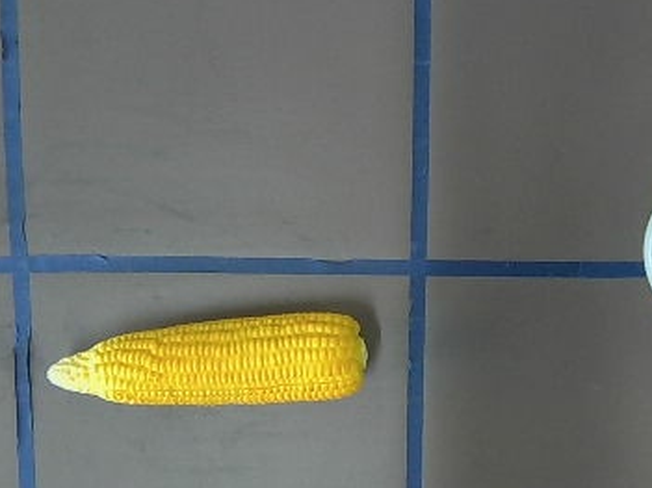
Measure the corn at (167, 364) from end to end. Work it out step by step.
Physical size: about 18.7 cm
Endpoints: (47, 371), (367, 353)
Size in the image = sqrt((367 - 47)^2 + (371 - 353)^2) = 321 px
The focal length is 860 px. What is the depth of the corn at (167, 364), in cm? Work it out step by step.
Depth = focal length * physical size / size in the image = 860 * 18.7 / 321 = 50.1 cm
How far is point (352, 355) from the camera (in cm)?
48.7
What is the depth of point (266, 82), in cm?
50.6
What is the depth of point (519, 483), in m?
0.535
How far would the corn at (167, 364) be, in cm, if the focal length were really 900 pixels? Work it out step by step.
Depth = focal length * physical size / size in the image = 900 * 18.7 / 321 = 52.4 cm
